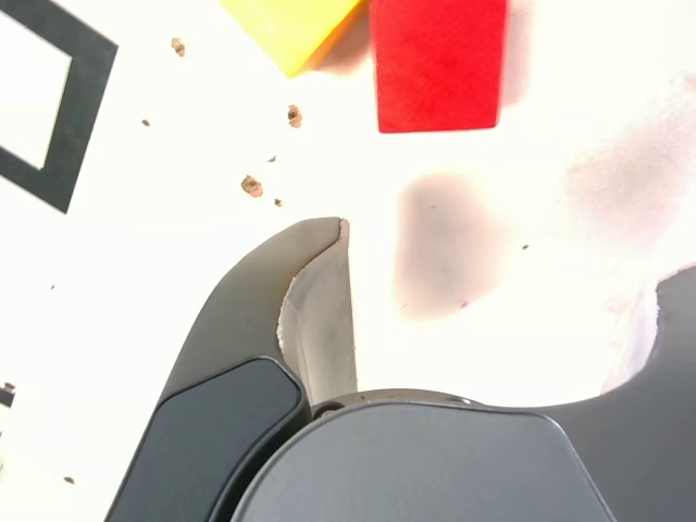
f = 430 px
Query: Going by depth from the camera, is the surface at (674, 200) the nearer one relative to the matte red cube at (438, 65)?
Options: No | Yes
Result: No
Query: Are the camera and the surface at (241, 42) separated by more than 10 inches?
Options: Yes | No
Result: No
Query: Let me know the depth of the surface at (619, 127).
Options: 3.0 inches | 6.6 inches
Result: 6.6 inches
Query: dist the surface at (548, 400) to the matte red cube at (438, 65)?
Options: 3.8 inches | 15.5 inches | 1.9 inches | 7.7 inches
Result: 7.7 inches
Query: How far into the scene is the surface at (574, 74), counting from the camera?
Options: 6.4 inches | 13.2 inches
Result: 6.4 inches
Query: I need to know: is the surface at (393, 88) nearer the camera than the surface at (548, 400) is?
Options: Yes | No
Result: Yes
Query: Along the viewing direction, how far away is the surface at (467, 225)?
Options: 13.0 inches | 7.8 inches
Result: 7.8 inches
